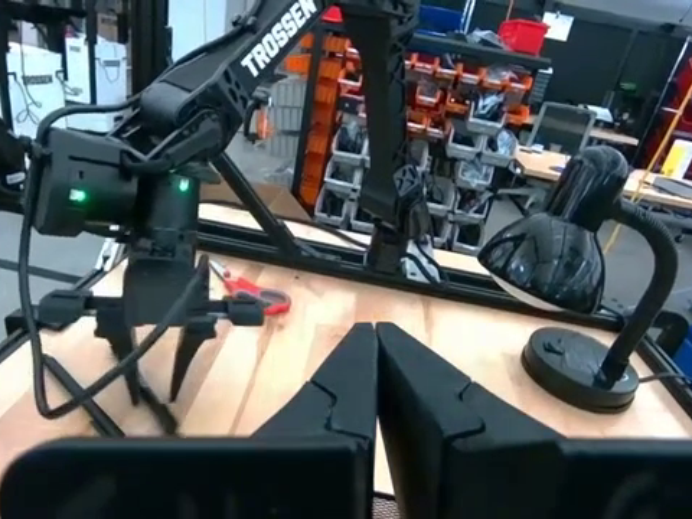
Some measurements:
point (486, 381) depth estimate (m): 0.530
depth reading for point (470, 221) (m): 2.318
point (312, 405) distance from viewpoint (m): 0.065
